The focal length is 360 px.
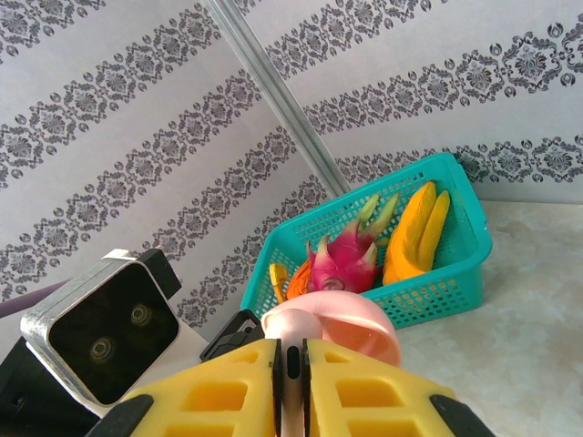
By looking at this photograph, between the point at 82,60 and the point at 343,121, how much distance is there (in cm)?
45.9

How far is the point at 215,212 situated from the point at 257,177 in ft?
0.379

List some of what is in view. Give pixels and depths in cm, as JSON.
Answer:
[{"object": "pink earbud", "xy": [284, 324], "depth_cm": 9.5}]

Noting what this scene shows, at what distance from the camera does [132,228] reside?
634 mm

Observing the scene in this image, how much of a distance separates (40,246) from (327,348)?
0.631 meters

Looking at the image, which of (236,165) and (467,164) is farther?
(236,165)

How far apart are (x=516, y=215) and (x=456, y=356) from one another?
23.8 centimetres

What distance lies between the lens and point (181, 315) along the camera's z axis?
27.30 inches

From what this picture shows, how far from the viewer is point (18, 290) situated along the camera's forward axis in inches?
21.85

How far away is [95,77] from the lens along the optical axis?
1.913 feet

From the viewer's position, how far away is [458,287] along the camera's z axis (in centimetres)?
40.2

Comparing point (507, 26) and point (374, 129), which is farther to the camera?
point (374, 129)

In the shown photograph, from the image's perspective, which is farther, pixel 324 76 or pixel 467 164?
pixel 324 76

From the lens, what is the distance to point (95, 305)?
0.125 metres

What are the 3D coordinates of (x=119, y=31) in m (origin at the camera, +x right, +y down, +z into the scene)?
(-0.288, -0.320, 0.595)

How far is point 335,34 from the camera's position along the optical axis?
0.554 meters

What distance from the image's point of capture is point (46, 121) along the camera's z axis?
554 millimetres

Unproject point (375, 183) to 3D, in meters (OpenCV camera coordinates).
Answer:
(0.141, -0.065, 0.602)
